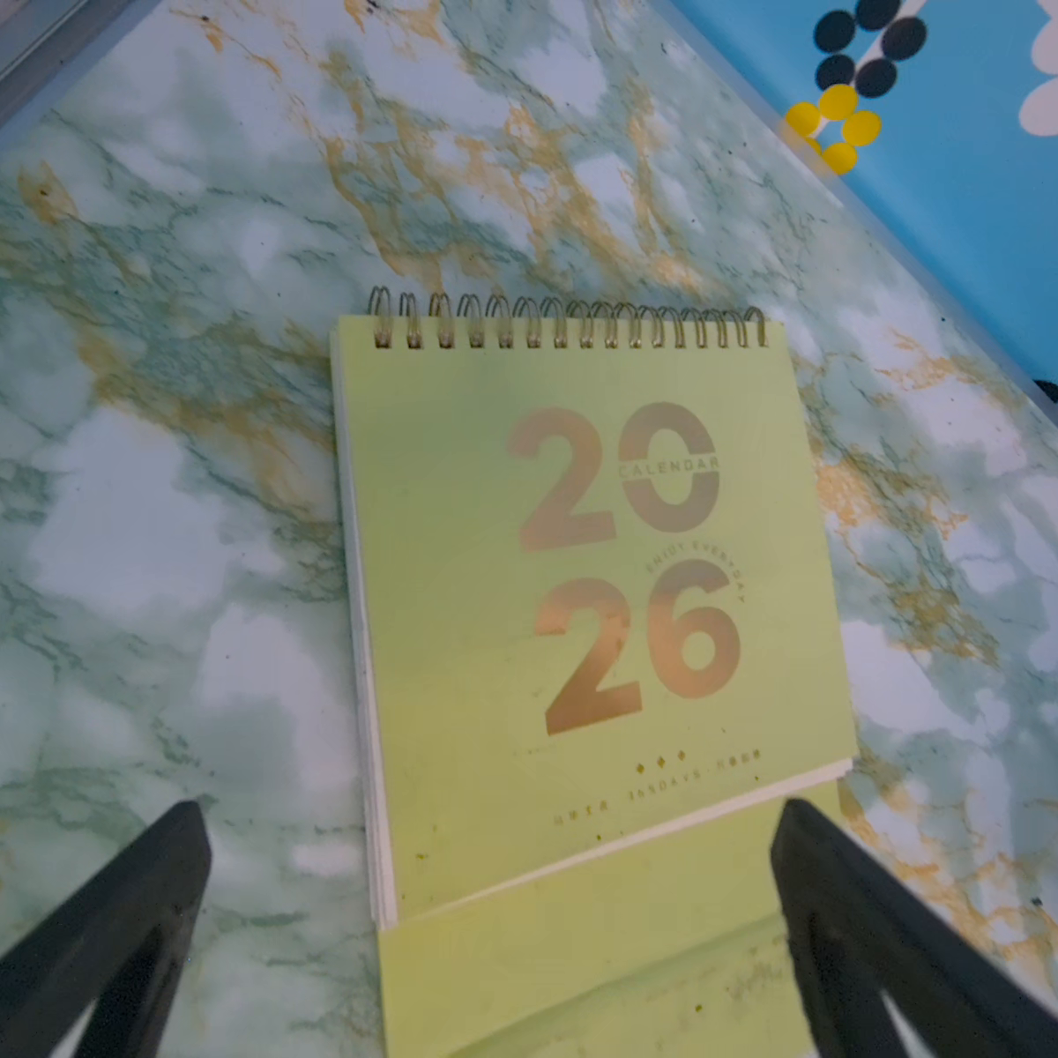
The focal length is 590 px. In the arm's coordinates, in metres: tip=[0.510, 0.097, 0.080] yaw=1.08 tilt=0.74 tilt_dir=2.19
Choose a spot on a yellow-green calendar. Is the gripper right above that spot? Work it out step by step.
Yellow-green calendar: pixel (595, 622)
Spot straight below the gripper: (392, 754)
Offset right in the picture ≈ 0.061 m
Offset up in the picture ≈ 0.030 m
Picture right, in the arm's axes = (cos(yaw), sin(yaw)) = (cos(1.08), sin(1.08)) = (0.471, 0.882)
Picture up, in the arm's axes = (-sin(yaw), cos(yaw)) = (-0.882, 0.471)
Move = offset right × picture right + offset up × picture up = 0.061 × (0.471, 0.882) + 0.030 × (-0.882, 0.471) = (0.002, 0.068) m
Target = tip + move = (0.510, 0.097) + (0.002, 0.068) = (0.512, 0.165) m
Length of the move = √(0.002² + 0.068²) = 0.068 m
Lined up (within 0.02 m)? 0.068 ≥ 0.02, so no
